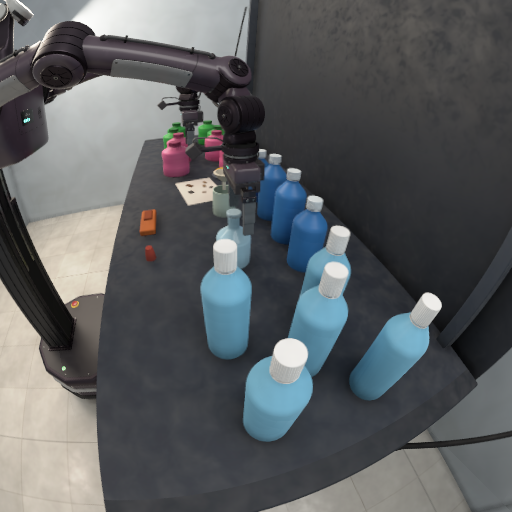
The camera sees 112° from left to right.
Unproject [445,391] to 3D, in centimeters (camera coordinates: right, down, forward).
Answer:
(35.1, 25.1, 34.7)

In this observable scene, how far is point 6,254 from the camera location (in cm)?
57.1

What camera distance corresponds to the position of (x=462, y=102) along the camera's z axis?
33.4cm

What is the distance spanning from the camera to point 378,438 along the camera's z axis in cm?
29.8

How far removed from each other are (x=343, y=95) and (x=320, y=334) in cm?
73.9

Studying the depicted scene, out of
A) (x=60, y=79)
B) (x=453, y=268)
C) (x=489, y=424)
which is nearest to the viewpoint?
(x=60, y=79)

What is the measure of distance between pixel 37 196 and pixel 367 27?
3.017 metres

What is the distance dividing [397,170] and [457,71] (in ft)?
0.971

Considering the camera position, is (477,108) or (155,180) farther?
(155,180)

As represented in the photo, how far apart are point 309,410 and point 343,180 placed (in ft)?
2.256

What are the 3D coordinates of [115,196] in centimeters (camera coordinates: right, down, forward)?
(-144.2, -61.1, 236.6)

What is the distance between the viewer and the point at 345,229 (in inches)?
13.73

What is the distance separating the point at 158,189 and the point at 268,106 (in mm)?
795

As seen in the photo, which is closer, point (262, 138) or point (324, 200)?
point (324, 200)

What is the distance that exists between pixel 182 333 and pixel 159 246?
0.277m

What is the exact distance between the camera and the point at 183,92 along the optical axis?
0.674 meters

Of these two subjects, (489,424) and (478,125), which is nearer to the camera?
(478,125)

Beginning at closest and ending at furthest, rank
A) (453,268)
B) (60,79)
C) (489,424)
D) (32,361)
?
(60,79) < (453,268) < (489,424) < (32,361)

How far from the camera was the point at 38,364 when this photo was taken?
1.022 metres

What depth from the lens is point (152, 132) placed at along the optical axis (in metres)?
2.112

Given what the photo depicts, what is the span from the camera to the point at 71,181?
208.7 cm

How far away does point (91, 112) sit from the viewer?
1.778 m

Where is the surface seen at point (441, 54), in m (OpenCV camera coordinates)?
(0.389, -0.422, 0.329)
